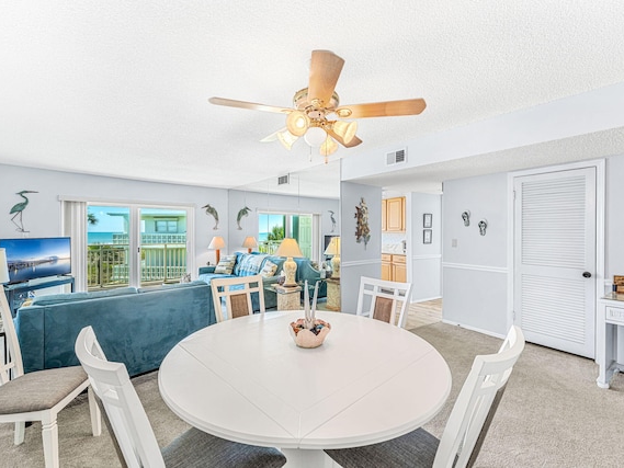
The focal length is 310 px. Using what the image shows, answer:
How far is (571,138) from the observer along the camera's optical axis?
246 centimetres

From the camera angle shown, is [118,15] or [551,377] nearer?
[118,15]

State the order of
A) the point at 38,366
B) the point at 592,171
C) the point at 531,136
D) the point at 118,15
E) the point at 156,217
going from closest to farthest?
the point at 118,15, the point at 38,366, the point at 531,136, the point at 592,171, the point at 156,217

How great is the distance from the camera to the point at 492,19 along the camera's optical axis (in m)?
1.49

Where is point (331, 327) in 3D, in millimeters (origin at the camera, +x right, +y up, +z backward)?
(122, -589, -1956)

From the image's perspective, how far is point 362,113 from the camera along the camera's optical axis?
5.79 ft

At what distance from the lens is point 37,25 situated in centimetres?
145

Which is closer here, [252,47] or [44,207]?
[252,47]

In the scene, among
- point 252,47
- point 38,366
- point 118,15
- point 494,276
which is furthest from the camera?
point 494,276

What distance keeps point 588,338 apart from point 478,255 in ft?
4.36

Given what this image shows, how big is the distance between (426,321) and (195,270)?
4.47 metres

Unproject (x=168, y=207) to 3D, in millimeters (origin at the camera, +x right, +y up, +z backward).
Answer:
(-2852, 519, -6039)

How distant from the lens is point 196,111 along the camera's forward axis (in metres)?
2.51

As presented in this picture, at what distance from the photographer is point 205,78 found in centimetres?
198

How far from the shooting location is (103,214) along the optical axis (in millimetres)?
5513

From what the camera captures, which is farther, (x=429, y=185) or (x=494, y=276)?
(x=429, y=185)

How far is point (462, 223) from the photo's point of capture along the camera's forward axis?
429 centimetres

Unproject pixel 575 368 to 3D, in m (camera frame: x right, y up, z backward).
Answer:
(2.49, -1.28, -3.01)

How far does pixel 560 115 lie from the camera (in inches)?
96.0

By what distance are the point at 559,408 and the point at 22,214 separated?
6.78 meters

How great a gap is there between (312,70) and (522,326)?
3.85 metres

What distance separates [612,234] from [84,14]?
14.3 feet

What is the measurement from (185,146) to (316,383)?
315 cm
